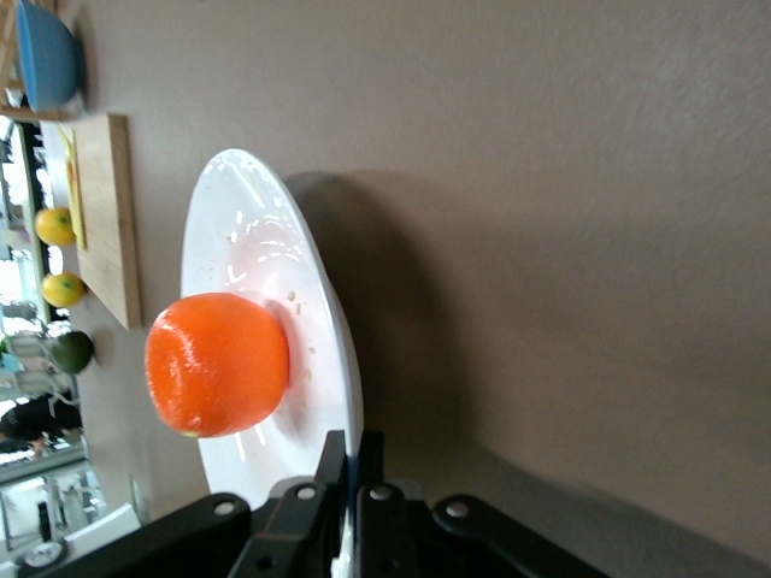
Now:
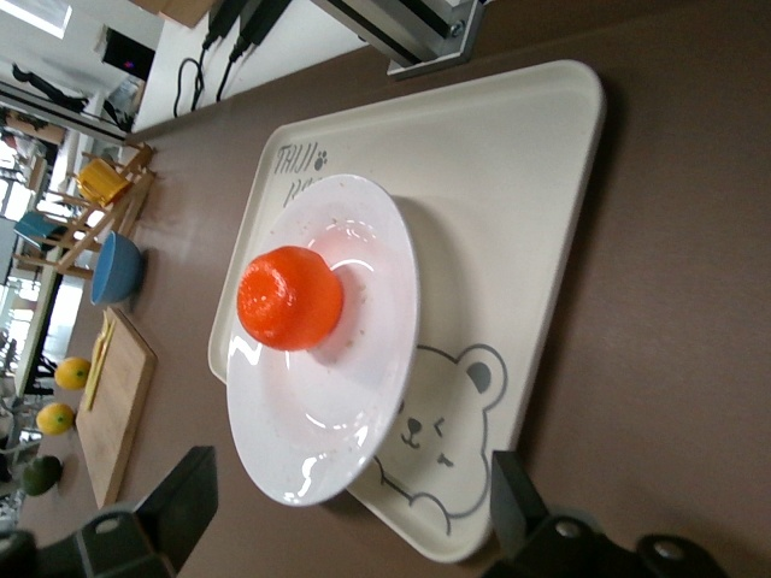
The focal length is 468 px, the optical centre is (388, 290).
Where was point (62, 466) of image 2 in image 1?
[92, 341]
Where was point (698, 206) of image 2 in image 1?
out of view
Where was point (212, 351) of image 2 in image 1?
out of view
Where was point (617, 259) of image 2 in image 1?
out of view
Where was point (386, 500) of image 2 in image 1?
out of view
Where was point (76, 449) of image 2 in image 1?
[96, 312]
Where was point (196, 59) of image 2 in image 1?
out of view
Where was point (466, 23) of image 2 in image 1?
out of view
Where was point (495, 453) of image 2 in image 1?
on the gripper
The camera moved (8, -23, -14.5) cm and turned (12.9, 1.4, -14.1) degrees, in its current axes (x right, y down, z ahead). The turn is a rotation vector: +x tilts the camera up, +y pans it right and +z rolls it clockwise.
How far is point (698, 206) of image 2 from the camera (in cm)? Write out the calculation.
Same point in image 1: out of view, so can't triangulate
Depth ≈ 18.5 cm
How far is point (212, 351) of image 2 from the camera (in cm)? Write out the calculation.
Same point in image 1: out of view, so can't triangulate
Depth ≈ 49.2 cm
